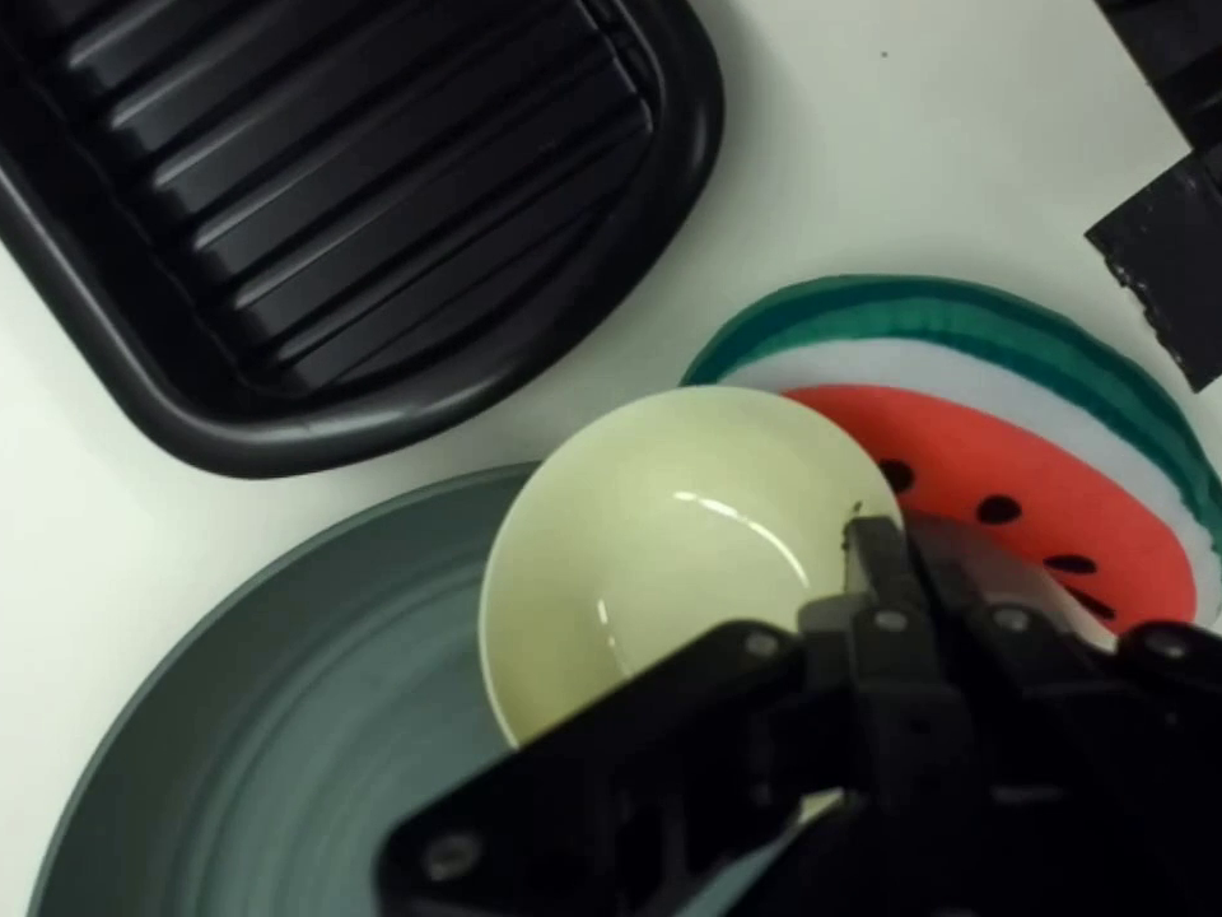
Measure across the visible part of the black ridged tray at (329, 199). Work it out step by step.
Actual size: about 14.7 cm
Edge pixels: (3, 238), (670, 238)
Size in the image = 670 - 3 = 667 px
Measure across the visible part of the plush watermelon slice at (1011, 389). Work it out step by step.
Actual size: about 4.7 cm
Edge pixels: (940, 513), (1055, 315)
Size in the image = sqrt((1055 - 940)^2 + (513 - 315)^2) = 229 px
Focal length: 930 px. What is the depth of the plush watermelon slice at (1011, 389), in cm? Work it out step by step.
Depth = focal length * actual size / size in the image = 930 * 4.7 / 229 = 19.1 cm
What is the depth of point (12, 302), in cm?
23.1
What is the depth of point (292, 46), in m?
0.226
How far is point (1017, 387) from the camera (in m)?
0.185
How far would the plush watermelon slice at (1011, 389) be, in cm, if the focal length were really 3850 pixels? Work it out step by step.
Depth = focal length * actual size / size in the image = 3850 * 4.7 / 229 = 79.0 cm
